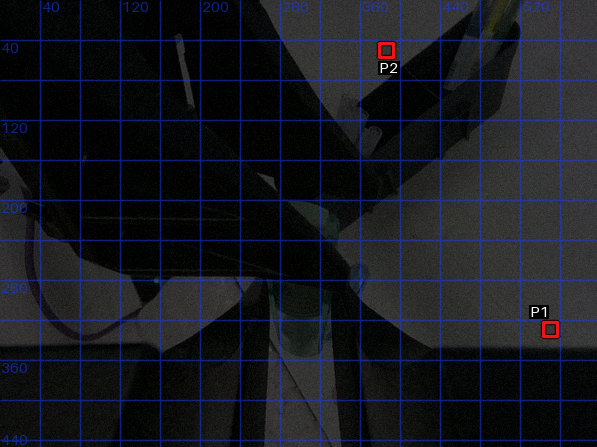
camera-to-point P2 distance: 17.6 inches
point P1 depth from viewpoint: 12.3 inches
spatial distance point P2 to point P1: 13.9 inches
